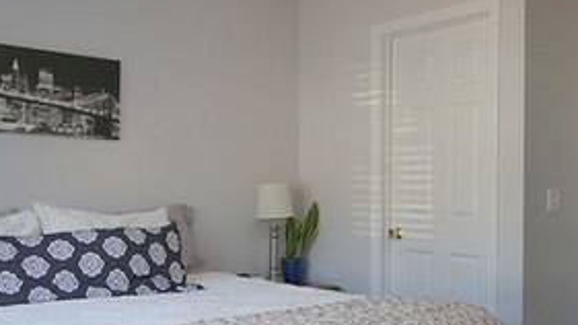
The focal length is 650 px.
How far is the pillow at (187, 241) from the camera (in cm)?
352.8
